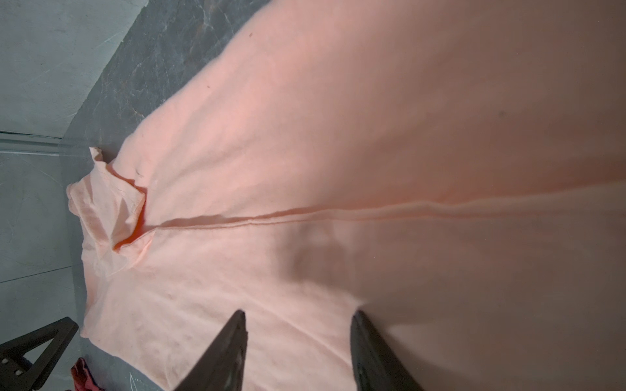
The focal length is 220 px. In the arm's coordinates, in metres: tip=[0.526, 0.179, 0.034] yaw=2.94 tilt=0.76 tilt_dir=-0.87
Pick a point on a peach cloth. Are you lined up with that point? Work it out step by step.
Peach cloth: pixel (385, 162)
Going straight down, the gripper lands at: (317, 304)
Error right in the image ≈ 0.032 m
Error up in the image ≈ 0.063 m
Image right, in the arm's axes = (cos(yaw), sin(yaw)) = (cos(2.94), sin(2.94)) = (-0.980, 0.200)
Image up, in the arm's axes = (-sin(yaw), cos(yaw)) = (-0.200, -0.980)
Move = error right × image right + error up × image up = 0.032 × (-0.980, 0.200) + 0.063 × (-0.200, -0.980) = (-0.044, -0.055) m
Goal = tip + move = (0.526, 0.179) + (-0.044, -0.055) = (0.482, 0.124) m
Length of the move = √((-0.044)² + (-0.055)²) = 0.070 m
Lined up (within 0.02 m)? 0.070 ≥ 0.02, so no
